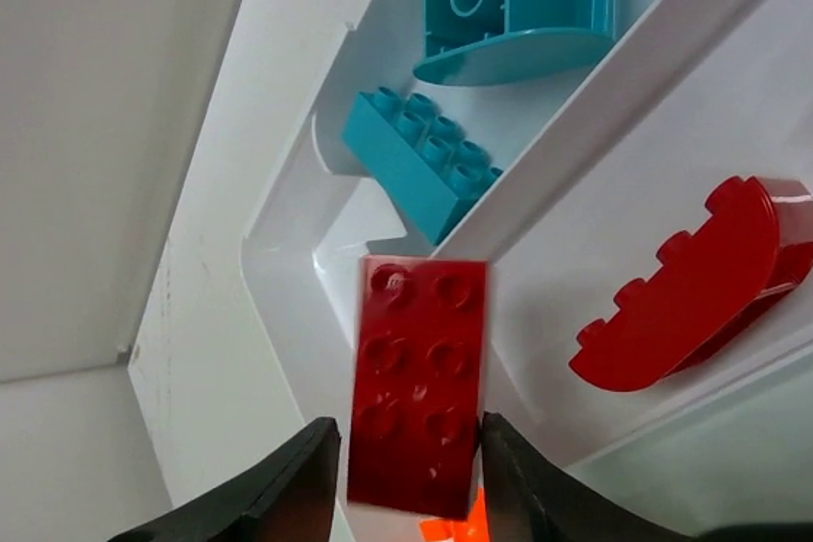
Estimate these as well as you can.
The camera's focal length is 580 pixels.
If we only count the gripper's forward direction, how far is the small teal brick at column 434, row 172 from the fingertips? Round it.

0.08 metres.

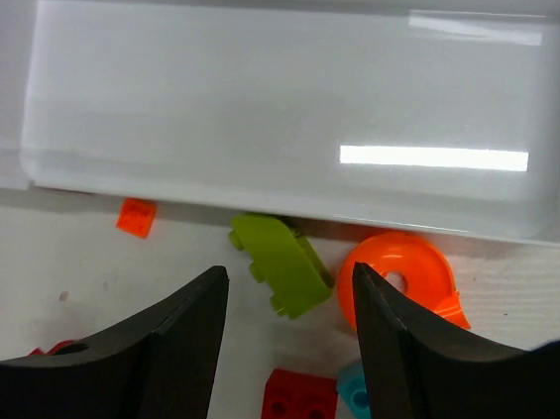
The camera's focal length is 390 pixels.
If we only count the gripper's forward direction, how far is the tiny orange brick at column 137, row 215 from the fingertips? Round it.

0.05 metres.

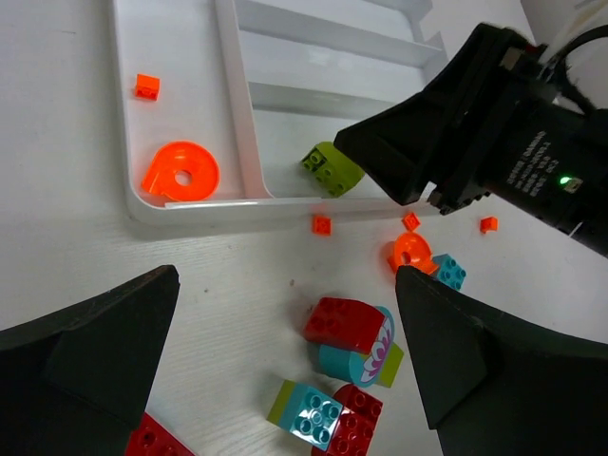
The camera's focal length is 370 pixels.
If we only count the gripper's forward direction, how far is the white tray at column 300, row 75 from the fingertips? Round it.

0.26 metres.

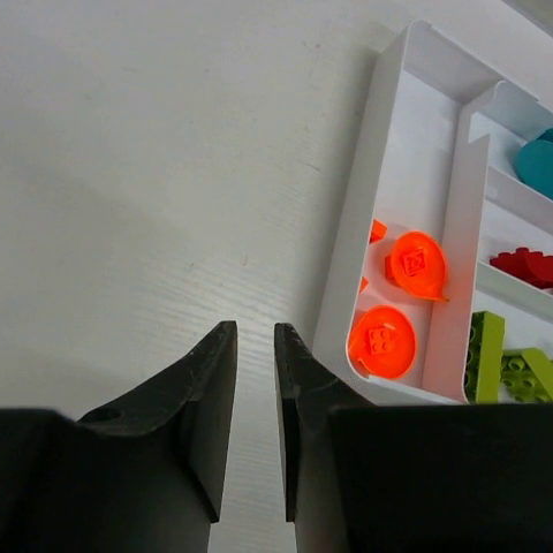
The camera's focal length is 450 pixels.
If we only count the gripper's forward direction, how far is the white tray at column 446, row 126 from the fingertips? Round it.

0.25 metres.

